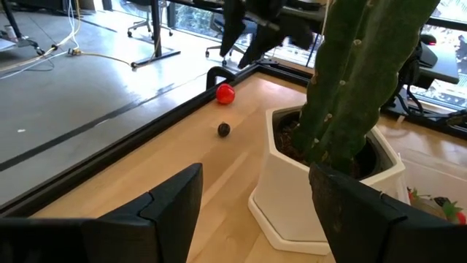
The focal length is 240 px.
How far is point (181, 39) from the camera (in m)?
3.114
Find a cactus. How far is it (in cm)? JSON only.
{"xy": [373, 26], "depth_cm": 16.6}
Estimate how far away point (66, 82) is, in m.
1.918
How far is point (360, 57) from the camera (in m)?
0.179
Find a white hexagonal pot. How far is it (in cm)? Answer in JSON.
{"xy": [281, 207], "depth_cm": 25.2}
